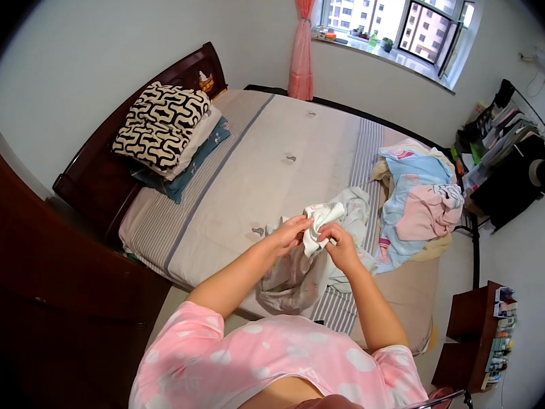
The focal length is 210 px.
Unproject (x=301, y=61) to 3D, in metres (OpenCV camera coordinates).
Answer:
(0.307, -1.629, 1.962)

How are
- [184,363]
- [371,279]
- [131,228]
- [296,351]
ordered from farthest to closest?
[131,228] → [371,279] → [296,351] → [184,363]

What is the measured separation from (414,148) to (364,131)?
0.58 metres

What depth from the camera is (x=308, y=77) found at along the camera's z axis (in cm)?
214.3

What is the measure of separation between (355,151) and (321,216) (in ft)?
3.81

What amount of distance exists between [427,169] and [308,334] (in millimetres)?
1176

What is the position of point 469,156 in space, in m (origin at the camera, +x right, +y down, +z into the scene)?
(2.304, -0.596, 1.584)

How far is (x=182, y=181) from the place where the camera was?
1.34m

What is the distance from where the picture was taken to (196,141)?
1.22 metres

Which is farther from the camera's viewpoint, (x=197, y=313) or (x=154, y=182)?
(x=154, y=182)

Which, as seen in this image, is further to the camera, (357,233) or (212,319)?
(357,233)

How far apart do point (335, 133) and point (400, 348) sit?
1.59 metres

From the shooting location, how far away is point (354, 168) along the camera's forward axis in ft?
4.61

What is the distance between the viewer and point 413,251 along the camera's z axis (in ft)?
3.35

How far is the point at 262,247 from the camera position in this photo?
45.9 cm

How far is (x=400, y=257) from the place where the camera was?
3.349 ft

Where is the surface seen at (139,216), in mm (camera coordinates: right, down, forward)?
(-952, 78, 1275)

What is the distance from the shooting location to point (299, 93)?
222.6 cm

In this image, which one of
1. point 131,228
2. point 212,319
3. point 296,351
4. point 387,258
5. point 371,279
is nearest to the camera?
point 296,351

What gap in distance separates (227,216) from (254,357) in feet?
3.47

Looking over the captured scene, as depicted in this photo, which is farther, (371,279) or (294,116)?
(294,116)

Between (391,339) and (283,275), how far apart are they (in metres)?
0.45

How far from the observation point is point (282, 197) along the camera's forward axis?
4.338 ft
